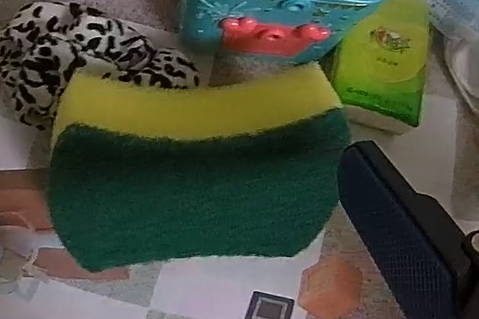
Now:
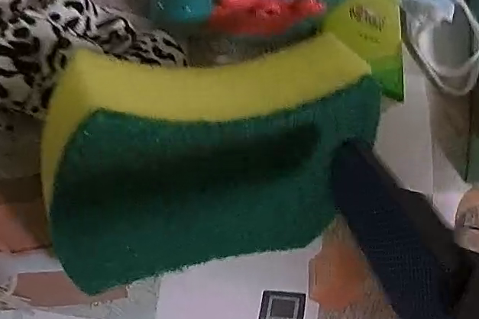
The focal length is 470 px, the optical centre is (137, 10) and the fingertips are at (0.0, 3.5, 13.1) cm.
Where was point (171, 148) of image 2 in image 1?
[142, 160]
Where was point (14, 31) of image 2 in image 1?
[39, 50]
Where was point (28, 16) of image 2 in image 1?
[52, 37]
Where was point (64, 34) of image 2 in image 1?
[81, 54]
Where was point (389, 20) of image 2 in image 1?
[414, 42]
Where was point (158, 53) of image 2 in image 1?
[169, 70]
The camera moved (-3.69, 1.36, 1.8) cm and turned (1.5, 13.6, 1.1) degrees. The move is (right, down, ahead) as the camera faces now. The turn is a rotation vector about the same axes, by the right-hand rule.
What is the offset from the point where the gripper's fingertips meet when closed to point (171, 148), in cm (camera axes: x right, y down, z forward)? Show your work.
In image 1: (142, 160)
Lens distortion: small
Without the rotation = (142, 160) rotated by (-1.5, -13.6, -1.1) degrees = (31, 179)
Shift in x = 31 - 171 = -140 px
Pixels from centre = 31 - 137 = -106 px
Depth = (focal length × move right - pixels from centre × move ahead) / shift = (470 × (-3.69) - (-106) × 1.8) / (-140) = (-1734.3 - (-190.8)) / (-140) = -1543.5 / (-140) = 11.0 cm
Right of the camera = (x - centre x) × depth / focal length = (171 - 137) × 11.0 / 470 = 0.8 cm
Down from the camera = (y - centre y) × depth / focal length = (148 - 10) × 11.0 / 470 = 3.2 cm
Offset = (right, down, depth) - fingertips = (0.8, 3.2, 11.0) - (0.0, 3.5, 13.1) = (0.8, -0.3, -2.1) cm
If I closed now, would that point be between the fingertips? yes
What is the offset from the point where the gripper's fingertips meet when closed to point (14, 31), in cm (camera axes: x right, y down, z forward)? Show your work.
In image 1: (39, 50)
Lens distortion: small
Without the rotation = (39, 50) rotated by (-1.5, -13.6, -1.1) degrees = (-85, 70)
Shift in x = -85 - 14 = -99 px
Pixels from centre = -85 - 137 = -222 px
Depth = (focal length × move right - pixels from centre × move ahead) / shift = (470 × (-3.69) - (-222) × 1.8) / (-99) = (-1734.3 - (-399.6)) / (-99) = -1334.7 / (-99) = 13.5 cm
Right of the camera = (x - centre x) × depth / focal length = (14 - 137) × 13.5 / 470 = -3.5 cm
Down from the camera = (y - centre y) × depth / focal length = (31 - 10) × 13.5 / 470 = 0.6 cm
Offset = (right, down, depth) - fingertips = (-3.5, 0.6, 13.5) - (0.0, 3.5, 13.1) = (-3.5, -2.9, 0.4) cm
If I closed now, would that point be between the fingertips? no
